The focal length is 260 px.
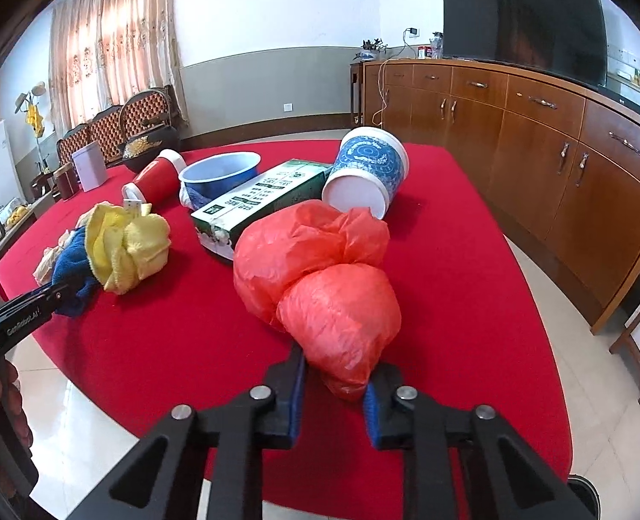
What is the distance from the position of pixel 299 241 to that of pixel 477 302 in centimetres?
11.9

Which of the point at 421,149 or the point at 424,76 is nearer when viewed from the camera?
the point at 421,149

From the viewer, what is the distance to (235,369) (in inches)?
4.86

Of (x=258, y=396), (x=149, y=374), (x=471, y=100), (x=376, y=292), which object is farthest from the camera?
(x=471, y=100)

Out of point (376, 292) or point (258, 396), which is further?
point (376, 292)

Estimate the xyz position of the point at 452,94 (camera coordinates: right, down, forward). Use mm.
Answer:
(678, -883, 1051)

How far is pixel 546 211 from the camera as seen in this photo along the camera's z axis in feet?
2.37

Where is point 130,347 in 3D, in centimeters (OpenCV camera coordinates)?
(-12.7, 5.5, 13.4)

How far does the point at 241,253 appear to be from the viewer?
0.13 metres

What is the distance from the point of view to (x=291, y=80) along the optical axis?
7.249ft

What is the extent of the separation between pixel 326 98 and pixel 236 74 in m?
0.97

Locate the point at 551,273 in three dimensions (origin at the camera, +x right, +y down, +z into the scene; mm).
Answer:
(926, 38, 745)

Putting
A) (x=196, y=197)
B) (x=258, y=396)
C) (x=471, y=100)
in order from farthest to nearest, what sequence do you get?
1. (x=471, y=100)
2. (x=196, y=197)
3. (x=258, y=396)

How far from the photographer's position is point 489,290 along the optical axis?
15.2 cm

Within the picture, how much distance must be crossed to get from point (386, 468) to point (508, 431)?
0.06m

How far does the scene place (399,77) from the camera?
142.6 cm

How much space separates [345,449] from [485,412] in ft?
0.20

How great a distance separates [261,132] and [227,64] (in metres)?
0.87

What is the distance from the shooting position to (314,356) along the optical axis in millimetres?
95

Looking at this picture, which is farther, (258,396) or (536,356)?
(536,356)

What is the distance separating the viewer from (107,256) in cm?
15.4

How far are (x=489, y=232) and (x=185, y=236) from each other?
28.9cm

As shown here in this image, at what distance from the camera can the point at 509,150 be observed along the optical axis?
83.4cm
